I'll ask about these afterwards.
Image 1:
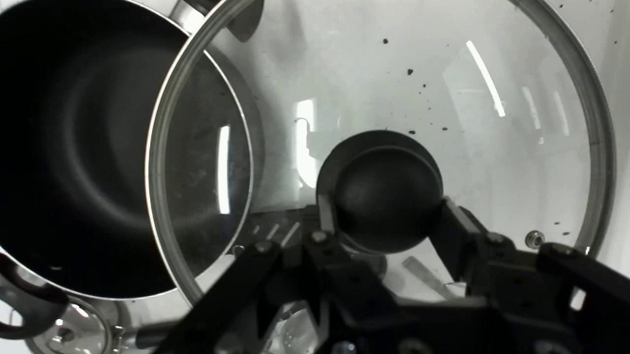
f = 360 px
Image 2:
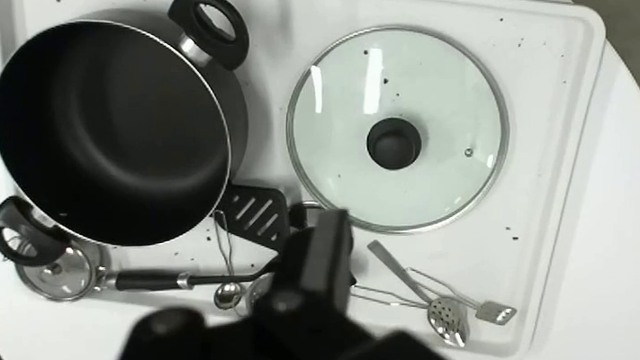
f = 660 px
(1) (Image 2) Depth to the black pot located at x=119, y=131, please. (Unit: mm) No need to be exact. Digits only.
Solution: 818
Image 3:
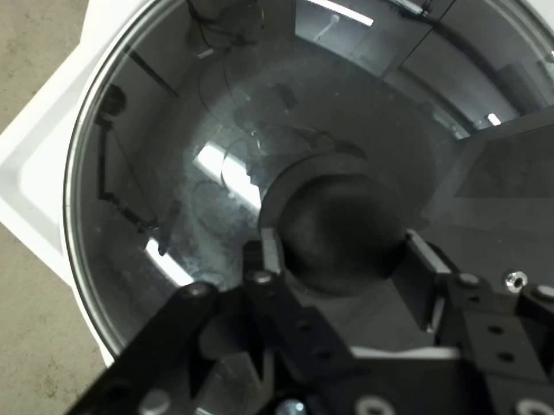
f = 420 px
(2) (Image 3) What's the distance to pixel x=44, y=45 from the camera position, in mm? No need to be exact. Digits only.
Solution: 988
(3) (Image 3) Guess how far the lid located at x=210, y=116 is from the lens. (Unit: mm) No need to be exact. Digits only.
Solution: 210
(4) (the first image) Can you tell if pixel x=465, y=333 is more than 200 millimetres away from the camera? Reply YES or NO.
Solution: NO
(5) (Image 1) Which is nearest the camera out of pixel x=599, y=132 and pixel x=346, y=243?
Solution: pixel x=346, y=243
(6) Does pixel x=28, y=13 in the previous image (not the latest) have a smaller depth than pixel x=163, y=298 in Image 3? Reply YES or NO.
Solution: NO
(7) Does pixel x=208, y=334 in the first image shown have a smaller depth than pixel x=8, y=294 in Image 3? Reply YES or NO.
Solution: YES
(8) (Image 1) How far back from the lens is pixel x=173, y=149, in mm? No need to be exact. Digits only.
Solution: 214
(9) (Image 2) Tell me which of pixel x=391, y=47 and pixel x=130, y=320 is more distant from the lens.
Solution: pixel x=130, y=320
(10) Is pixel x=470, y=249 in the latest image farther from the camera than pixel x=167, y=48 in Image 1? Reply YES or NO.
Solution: NO
